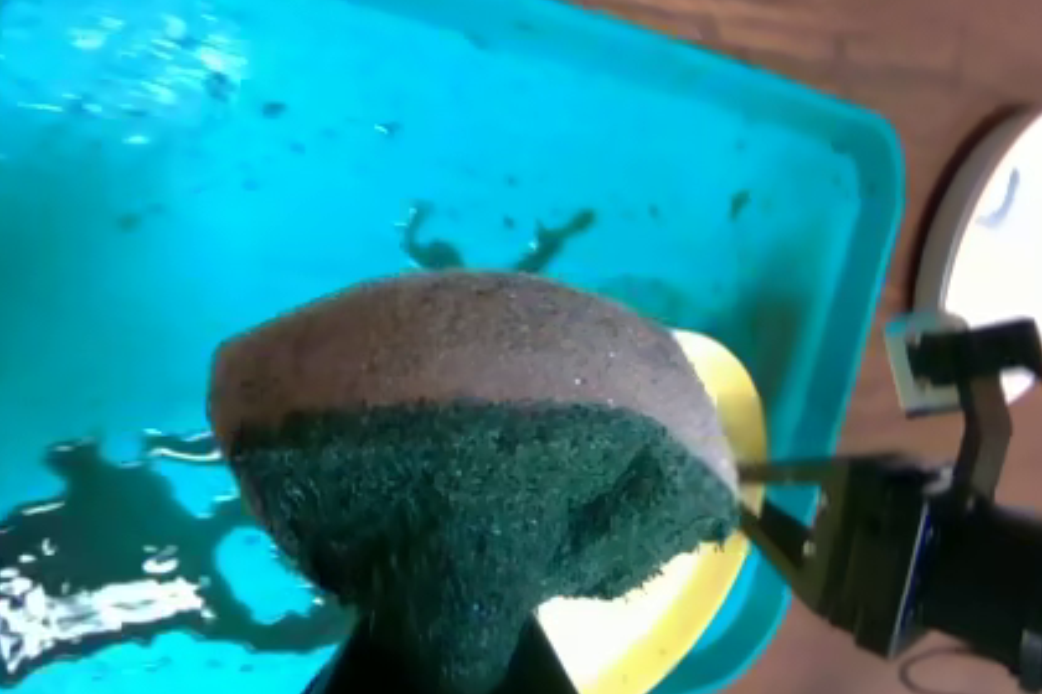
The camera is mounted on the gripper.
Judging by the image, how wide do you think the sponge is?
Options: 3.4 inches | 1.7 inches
1.7 inches

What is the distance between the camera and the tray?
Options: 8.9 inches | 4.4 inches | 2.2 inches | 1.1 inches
8.9 inches

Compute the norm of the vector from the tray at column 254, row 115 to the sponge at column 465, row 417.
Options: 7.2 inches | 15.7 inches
7.2 inches

